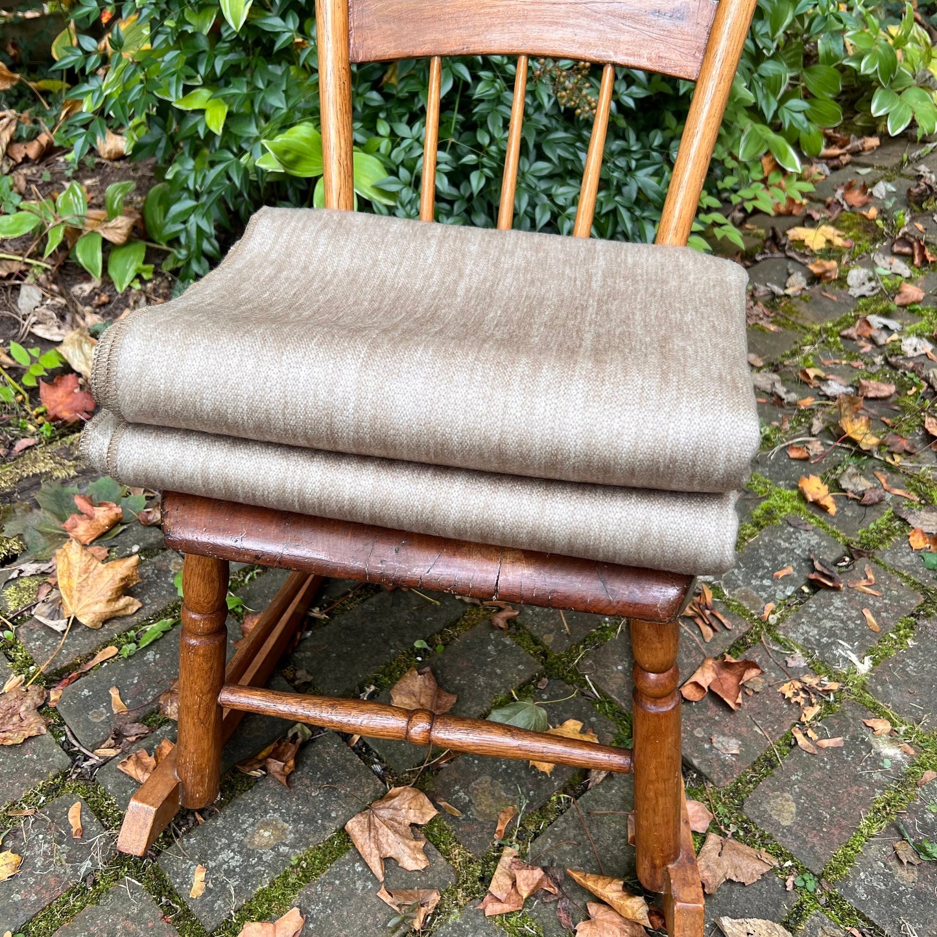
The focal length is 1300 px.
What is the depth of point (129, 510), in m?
1.450
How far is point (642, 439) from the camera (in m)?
0.834
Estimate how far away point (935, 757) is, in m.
1.195
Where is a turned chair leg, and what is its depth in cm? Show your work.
Pixel: (657, 751)
Endpoints: (655, 624), (657, 890)
Span in the image = √((657 - 655)² + (890 - 624)²) = 266 px
Actual span ≈ 20.7 cm
Depth = focal length · actual span / span in the image = 1300 · 20.7 / 266 = 101.2 cm
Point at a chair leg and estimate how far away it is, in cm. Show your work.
Pixel: (200, 677)
Endpoints: (197, 806), (206, 557)
Span in the image = √((206 - 197)² + (806 - 557)²) = 249 px
Actual span ≈ 20.3 cm
Depth = focal length · actual span / span in the image = 1300 · 20.3 / 249 = 106.0 cm
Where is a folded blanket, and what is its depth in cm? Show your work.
Pixel: (454, 353)
Endpoints: (107, 330), (749, 377)
Span in the image = √((749 - 107)² + (377 - 330)²) = 644 px
Actual span ≈ 43.7 cm
Depth = focal length · actual span / span in the image = 1300 · 43.7 / 644 = 88.2 cm
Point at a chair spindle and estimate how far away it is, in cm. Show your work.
Pixel: (595, 157)
Endpoints: (580, 235), (610, 65)
Span in the image = √((610 - 580)² + (235 - 65)²) = 173 px
Actual span ≈ 15.1 cm
Depth = focal length · actual span / span in the image = 1300 · 15.1 / 173 = 113.5 cm
